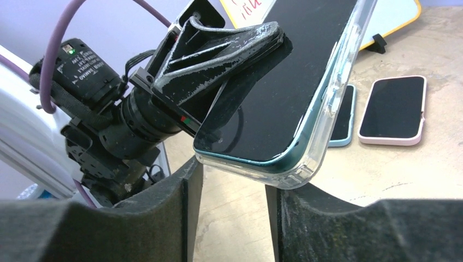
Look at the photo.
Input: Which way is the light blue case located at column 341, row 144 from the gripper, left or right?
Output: Right
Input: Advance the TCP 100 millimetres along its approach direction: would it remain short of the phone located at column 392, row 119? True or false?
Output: True
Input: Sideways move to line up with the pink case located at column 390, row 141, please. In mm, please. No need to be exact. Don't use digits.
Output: Right by two hundred nine millimetres
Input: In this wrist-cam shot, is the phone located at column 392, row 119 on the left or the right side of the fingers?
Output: Right
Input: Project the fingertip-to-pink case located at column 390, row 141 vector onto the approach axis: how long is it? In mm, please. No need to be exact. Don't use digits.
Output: One hundred nine millimetres
